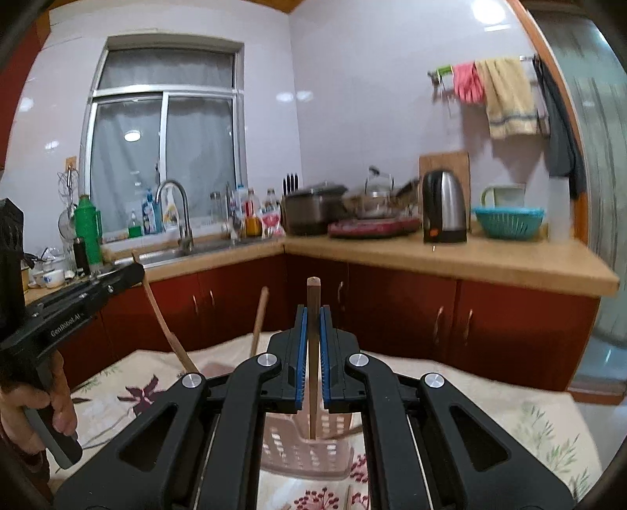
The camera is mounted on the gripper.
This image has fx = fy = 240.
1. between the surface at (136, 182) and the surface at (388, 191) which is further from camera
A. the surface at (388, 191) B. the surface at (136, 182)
B
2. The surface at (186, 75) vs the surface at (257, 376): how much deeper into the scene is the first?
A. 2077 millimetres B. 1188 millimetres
B
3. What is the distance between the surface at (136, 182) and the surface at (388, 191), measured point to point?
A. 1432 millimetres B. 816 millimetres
A
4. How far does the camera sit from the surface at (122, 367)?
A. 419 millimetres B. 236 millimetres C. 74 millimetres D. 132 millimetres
A
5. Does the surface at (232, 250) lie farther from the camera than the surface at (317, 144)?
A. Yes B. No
B
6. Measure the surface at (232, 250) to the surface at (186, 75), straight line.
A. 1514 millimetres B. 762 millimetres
A
